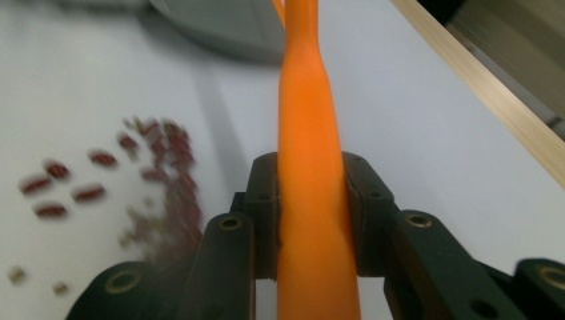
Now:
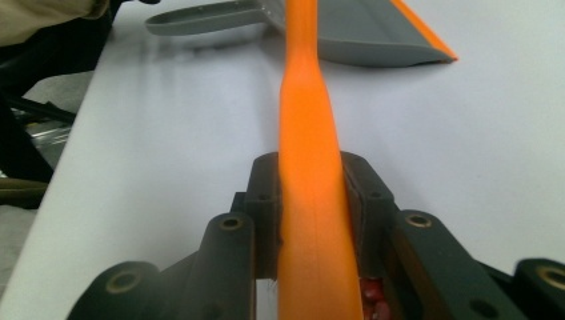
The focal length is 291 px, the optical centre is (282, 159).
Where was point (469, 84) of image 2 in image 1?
hidden
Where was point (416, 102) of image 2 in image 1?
[266, 98]
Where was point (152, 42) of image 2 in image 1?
out of view
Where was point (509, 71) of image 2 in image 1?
[345, 85]
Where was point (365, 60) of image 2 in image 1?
[233, 54]
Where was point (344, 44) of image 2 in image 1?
[214, 35]
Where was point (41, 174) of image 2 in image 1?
out of view
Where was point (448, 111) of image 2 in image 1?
hidden
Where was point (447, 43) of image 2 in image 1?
hidden
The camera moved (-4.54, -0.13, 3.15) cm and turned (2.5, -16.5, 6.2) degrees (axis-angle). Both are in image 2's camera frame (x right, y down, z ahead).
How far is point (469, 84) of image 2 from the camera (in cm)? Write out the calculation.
Same point in image 1: hidden, so can't triangulate
Depth by eye ≈ 21.7 cm
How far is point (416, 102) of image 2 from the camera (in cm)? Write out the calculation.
Same point in image 1: (266, 98)
Lens distortion: small
With the camera's turn undone = (266, 98) rotated by (-2.5, 16.5, -6.2) degrees = (345, 107)
Disparity in x = 345 − 416 = -71 px
Pixels from centre = 345 − 282 = 63 px
Depth = (focal length × move right − pixels from centre × move ahead) / disparity = (291 × (-4.54) − 63 × 3.15) / (-71) = (-1321.14 − 198.45) / (-71) = -1519.59 / (-71) = 21.4 cm
